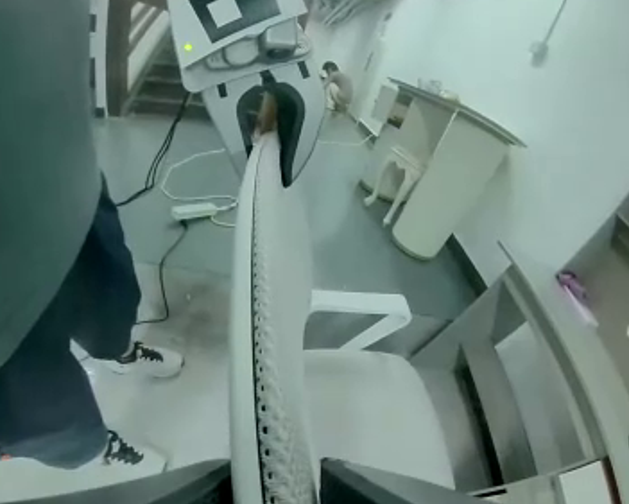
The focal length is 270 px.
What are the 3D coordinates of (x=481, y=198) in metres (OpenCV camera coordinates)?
(1.018, -0.365, 1.587)

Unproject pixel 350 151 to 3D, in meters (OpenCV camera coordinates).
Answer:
(0.352, -0.985, 2.682)

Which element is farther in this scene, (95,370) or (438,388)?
(438,388)

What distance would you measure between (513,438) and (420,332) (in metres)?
0.60

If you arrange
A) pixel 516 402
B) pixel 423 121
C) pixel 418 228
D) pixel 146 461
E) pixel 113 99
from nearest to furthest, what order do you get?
pixel 146 461 < pixel 516 402 < pixel 418 228 < pixel 423 121 < pixel 113 99

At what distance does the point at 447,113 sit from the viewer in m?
1.51

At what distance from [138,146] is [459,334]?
221.1cm

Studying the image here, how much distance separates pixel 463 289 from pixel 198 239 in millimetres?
1359

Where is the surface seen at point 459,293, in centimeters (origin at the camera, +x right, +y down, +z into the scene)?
(78.4, 19.2, 137.2)

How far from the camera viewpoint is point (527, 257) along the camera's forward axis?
2.914 feet

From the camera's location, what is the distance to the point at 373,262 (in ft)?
4.36

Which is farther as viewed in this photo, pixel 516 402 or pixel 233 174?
pixel 233 174

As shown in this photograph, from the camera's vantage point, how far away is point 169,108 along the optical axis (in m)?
2.33

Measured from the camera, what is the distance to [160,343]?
3.068 feet

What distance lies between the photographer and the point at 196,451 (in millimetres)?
675

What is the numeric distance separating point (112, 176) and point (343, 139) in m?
2.32

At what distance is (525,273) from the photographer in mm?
759

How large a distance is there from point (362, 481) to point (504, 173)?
1.84m

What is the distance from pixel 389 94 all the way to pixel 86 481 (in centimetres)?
244.0

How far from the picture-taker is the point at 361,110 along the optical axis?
12.497ft

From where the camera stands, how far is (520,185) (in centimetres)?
132.4

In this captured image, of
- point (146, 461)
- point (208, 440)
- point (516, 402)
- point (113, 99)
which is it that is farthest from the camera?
point (113, 99)

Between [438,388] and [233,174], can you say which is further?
[233,174]
